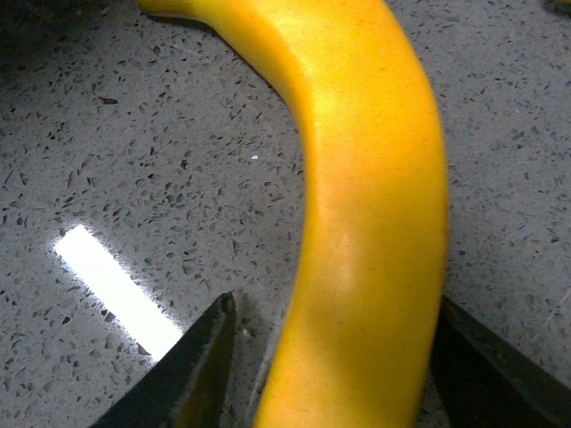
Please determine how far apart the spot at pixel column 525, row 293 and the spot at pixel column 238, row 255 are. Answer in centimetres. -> Around 9.1cm.
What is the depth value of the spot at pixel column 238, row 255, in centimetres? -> Around 11.3cm.
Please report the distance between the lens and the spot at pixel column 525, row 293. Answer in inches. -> Looks like 4.5in.
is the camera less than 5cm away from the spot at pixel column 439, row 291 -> No
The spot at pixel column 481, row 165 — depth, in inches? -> That's 5.0in.
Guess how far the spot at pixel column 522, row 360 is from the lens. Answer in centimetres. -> That's 7.2cm.
